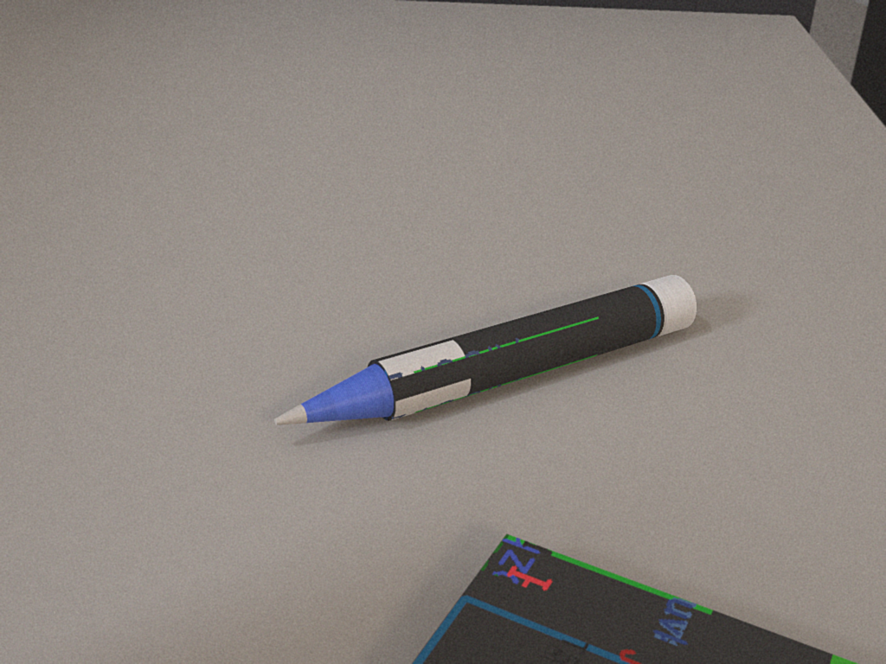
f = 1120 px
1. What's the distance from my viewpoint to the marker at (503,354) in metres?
0.33
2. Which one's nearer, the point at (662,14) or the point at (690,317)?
point at (690,317)
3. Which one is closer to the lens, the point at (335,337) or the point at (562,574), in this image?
point at (562,574)
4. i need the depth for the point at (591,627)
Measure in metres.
0.24
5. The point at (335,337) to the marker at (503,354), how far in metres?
0.06
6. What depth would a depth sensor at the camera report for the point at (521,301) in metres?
0.38
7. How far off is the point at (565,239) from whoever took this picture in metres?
0.43
